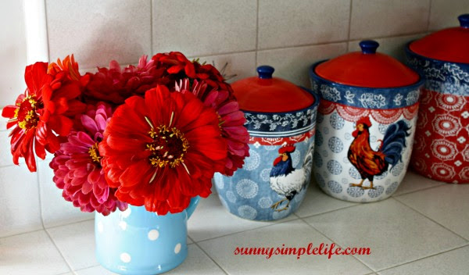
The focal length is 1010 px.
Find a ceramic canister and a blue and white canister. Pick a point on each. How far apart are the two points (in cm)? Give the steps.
Ceramic canister: pixel (442, 105), depth ~ 139.5 cm
Blue and white canister: pixel (363, 135), depth ~ 131.8 cm
Offset in the image plane ~ 12.7 cm
Depth offset = 139.5 - 131.8 = 7.7 cm
Straight-line distance = sqrt(offset in the image plane**2 + depth offset**2) = sqrt(12.7**2 + 7.7**2) = 14.9 cm
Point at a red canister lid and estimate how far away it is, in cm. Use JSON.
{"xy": [367, 69], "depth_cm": 131.4}
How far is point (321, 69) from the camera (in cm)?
134.7
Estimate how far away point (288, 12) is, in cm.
134.5
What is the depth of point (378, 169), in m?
1.340
